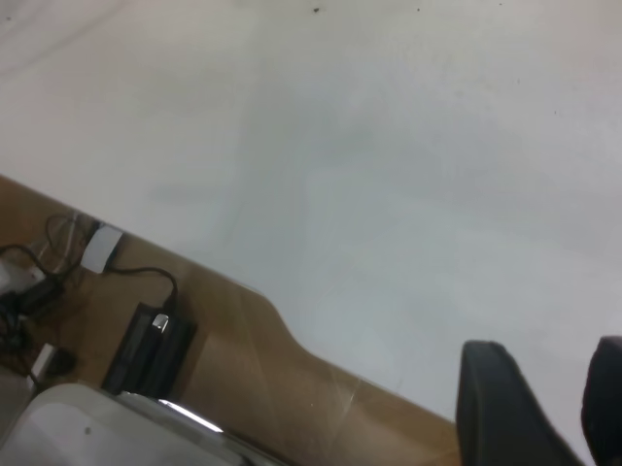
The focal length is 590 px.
Is the wooden floor seen at (x=292, y=387) nearer to the camera than point (x=395, y=237), or the other way round?
point (x=395, y=237)
How far does the camera sit from point (x=476, y=325), in mm? Number only.
416
Estimate, in the real 3D scene, the distance from point (x=31, y=362) to the wooden floor seen at (x=292, y=387). [mm] Number only.
680
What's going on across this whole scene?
A large whitish surface with a few small dark marks fills most of the view, and nothing is sitting in the middle of it. Past its curved edge on the lower left there is a brown floor with black cables, a white block-shaped item and a dark box-like object. Two black gripper fingers poke in at the bottom right, and part of a smooth light-coloured object shows at the bottom left.
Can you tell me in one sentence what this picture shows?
It shows a pale, slightly marked surface seen from above, with a brown floor, some cables and dark box-like items below its edge, and black gripper fingers in the lower right corner.
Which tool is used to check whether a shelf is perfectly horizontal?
A spirit level
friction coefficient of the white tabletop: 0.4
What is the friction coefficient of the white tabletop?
0.4
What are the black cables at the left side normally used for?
Carrying electrical power or signals
For this image, determine the depth of point (x=64, y=53). [mm] Number only.
547
